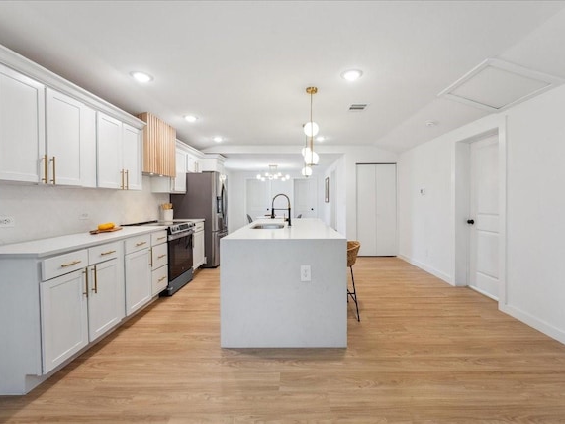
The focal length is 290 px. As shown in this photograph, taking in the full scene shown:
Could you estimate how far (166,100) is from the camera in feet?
11.3

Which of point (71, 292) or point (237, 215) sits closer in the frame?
point (71, 292)

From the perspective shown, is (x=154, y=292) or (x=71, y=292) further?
(x=154, y=292)

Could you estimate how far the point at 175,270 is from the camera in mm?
4014

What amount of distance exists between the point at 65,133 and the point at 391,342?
3.37 meters

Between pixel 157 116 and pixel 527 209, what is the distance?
15.1 ft

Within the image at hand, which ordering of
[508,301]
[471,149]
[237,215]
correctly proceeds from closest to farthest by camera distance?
[508,301], [471,149], [237,215]

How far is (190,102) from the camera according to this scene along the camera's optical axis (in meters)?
3.51

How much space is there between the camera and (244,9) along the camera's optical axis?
5.94 ft

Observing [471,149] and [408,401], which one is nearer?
[408,401]

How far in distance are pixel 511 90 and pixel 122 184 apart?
4.21 m

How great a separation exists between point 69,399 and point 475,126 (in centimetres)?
489

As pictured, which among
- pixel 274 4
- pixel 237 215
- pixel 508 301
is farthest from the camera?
pixel 237 215

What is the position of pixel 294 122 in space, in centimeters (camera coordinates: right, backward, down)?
(19, -435, -136)

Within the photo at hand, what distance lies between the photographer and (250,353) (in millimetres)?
2372

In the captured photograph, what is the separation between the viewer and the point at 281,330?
2437 mm

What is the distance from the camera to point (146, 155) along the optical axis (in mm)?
3840

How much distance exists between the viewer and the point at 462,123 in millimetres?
3857

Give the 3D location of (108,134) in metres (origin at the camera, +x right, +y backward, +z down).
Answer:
(-1.86, -3.11, -0.83)

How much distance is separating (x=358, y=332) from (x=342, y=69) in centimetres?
246

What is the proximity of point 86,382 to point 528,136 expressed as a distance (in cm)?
438

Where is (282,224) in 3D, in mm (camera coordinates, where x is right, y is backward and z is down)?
(5, -3654, 159)

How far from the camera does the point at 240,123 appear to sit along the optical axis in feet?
14.6
